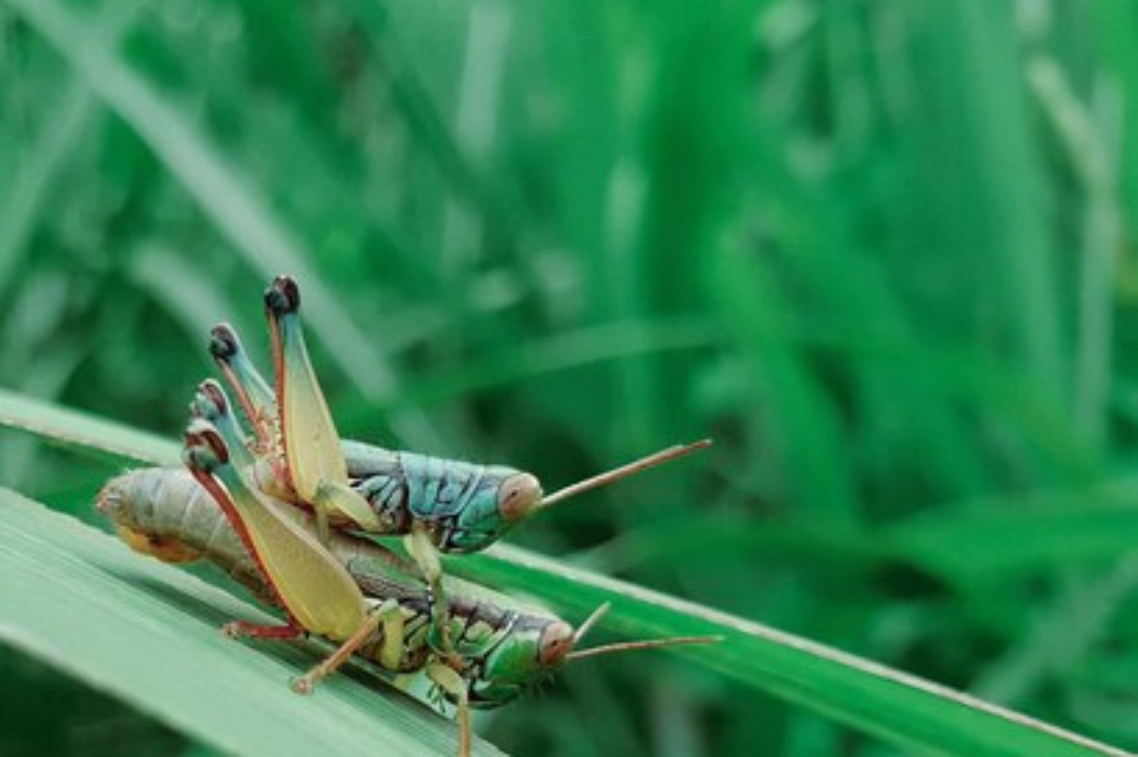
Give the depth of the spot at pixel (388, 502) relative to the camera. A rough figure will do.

The depth of the spot at pixel (388, 502) is 5 inches.

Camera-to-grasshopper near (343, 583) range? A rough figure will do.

The photo places the grasshopper near (343, 583) at a depth of 5 inches.

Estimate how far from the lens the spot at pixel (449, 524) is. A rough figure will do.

The distance from the camera to the spot at pixel (449, 524) is 5 inches.

